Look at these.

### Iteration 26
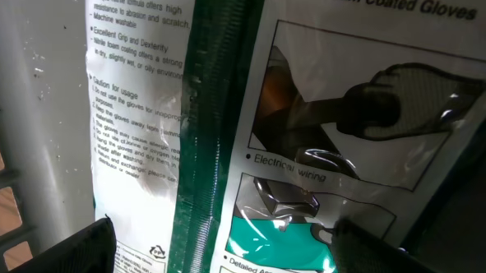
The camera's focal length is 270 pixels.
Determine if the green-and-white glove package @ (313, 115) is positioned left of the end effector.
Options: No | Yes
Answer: No
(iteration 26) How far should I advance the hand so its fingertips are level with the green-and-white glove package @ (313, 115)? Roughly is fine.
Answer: 0.01 m

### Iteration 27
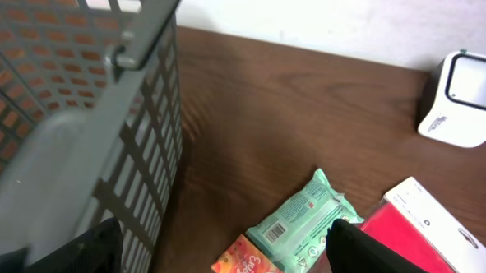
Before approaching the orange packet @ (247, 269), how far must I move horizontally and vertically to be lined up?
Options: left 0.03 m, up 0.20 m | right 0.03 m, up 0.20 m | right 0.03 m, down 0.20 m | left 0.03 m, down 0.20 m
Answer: right 0.03 m, down 0.20 m
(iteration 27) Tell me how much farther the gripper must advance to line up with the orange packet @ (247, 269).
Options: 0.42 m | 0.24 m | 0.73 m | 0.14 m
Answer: 0.14 m
